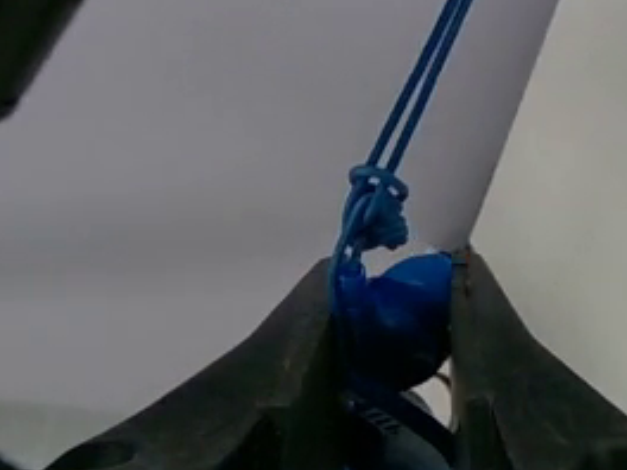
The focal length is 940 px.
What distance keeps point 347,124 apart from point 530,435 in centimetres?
66.0

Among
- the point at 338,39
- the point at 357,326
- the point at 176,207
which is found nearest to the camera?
the point at 357,326

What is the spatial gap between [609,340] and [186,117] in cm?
38.5

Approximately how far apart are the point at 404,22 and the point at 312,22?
0.069 metres

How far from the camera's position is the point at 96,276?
77.9 centimetres

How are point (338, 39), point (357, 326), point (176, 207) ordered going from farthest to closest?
1. point (176, 207)
2. point (338, 39)
3. point (357, 326)

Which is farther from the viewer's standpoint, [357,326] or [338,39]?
[338,39]

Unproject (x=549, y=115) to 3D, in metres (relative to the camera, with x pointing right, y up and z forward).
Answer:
(0.154, 0.078, 0.598)

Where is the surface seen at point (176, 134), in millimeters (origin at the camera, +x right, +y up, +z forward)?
(-102, 78, 728)

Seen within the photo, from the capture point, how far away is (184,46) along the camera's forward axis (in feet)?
2.292

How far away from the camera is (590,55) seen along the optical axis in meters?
0.554

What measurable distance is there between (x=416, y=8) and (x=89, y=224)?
304 millimetres

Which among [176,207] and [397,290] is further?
[176,207]

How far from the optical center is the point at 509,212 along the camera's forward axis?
0.626 m

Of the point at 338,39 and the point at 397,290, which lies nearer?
the point at 397,290

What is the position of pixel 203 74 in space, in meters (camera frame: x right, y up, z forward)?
(-0.081, 0.120, 0.709)

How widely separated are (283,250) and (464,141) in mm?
171

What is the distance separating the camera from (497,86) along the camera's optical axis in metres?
0.720

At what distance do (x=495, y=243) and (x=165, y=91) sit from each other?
27.0 cm

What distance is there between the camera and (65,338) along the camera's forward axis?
31.61 inches

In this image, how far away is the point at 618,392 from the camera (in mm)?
441

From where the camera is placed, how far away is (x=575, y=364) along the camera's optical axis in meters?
0.489

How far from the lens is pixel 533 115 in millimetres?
626
